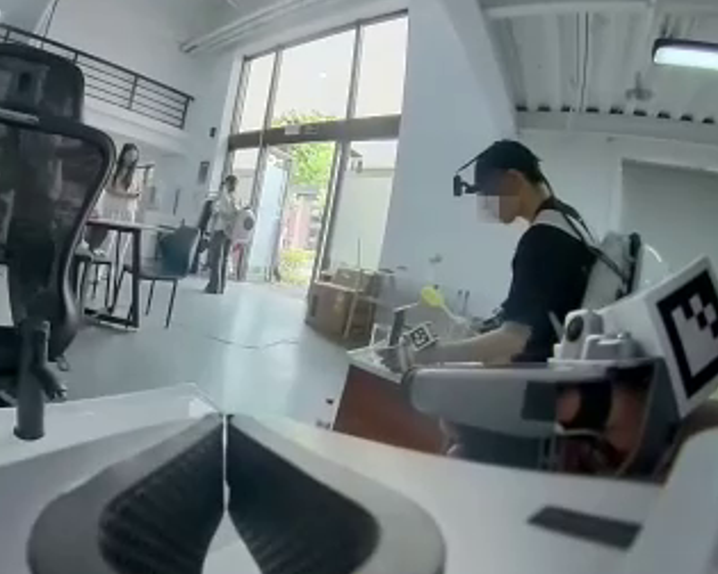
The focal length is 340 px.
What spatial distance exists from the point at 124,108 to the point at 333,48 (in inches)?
158.29

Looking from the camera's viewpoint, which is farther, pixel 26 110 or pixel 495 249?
pixel 495 249

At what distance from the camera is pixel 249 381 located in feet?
6.33

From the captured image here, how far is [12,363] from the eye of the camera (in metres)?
0.54

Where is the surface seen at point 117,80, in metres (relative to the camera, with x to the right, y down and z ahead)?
(-4.134, -3.858, 4.522)

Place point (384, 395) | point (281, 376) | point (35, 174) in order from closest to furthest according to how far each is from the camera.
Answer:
point (35, 174) → point (384, 395) → point (281, 376)

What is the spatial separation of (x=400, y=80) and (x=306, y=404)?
14.676ft

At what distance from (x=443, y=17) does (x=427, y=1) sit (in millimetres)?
410

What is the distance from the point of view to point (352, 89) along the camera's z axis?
4852mm

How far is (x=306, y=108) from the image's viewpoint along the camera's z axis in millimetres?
5249

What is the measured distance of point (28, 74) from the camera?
402mm

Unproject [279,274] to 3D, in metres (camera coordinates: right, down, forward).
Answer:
(-1.229, -0.188, 5.378)

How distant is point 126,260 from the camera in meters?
2.15

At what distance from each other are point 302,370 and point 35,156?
2130mm

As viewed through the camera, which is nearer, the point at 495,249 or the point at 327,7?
the point at 495,249

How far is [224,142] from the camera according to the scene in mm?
5824

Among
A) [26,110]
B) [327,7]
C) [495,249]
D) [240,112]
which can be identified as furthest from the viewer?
[240,112]

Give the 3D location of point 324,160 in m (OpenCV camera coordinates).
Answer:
(-0.441, -1.911, 5.094)

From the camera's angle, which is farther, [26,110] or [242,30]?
[242,30]

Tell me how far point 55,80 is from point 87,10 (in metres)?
6.42

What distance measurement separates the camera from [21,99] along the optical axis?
0.40m

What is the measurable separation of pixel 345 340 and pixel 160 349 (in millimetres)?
2004

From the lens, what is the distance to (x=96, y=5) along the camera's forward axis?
3.59m
